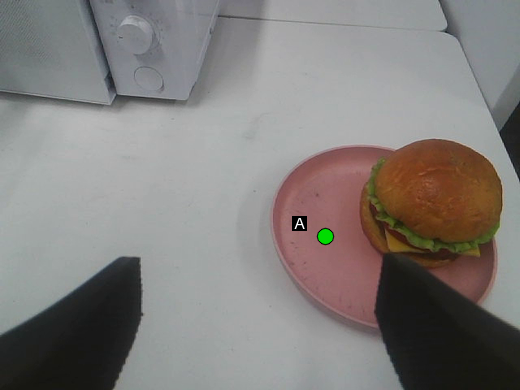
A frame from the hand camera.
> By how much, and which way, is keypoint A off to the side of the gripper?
right: 7.1 cm
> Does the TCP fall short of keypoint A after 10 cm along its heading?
yes
